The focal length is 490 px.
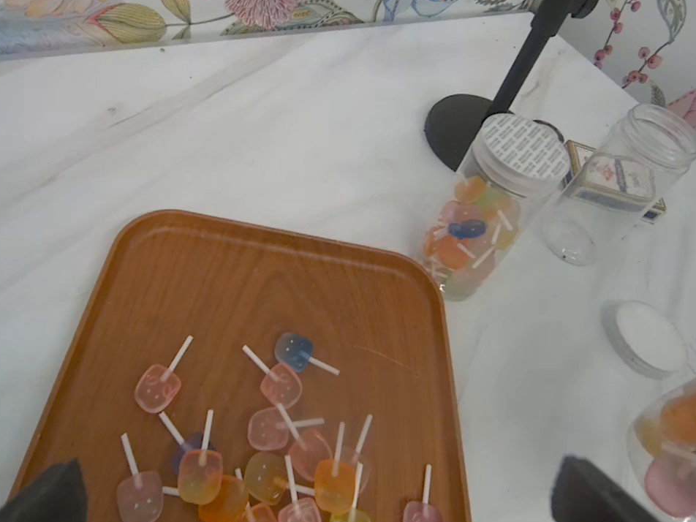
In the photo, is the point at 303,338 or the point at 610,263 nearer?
the point at 303,338

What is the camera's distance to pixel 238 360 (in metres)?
0.294

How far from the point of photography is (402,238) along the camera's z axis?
1.268ft

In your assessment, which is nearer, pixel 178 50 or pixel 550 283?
pixel 550 283

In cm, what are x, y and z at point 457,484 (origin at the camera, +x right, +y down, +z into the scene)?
(5.9, 11.5, 29.0)

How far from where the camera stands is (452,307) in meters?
0.362

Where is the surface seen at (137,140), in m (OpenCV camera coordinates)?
(-0.166, -0.090, 0.370)

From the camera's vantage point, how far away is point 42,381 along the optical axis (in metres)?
0.260

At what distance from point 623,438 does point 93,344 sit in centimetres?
33.5

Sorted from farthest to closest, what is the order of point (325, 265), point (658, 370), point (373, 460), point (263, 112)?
point (263, 112)
point (658, 370)
point (325, 265)
point (373, 460)

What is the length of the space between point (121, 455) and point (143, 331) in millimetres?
64

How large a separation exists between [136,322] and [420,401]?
17.7 cm

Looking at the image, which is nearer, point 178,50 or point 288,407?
point 288,407

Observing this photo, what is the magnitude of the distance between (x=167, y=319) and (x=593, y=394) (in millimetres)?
287

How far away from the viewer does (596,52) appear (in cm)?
72.9

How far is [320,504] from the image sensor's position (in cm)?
25.7

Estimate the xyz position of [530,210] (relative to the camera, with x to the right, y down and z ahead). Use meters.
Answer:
(0.105, -0.029, 0.290)

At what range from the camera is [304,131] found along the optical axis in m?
0.424

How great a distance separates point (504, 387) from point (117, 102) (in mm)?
356

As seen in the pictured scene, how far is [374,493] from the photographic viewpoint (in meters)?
0.277

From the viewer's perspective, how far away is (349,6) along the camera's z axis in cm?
57.5

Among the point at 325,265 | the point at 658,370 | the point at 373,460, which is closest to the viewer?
the point at 373,460

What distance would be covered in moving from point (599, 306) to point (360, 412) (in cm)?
22.2
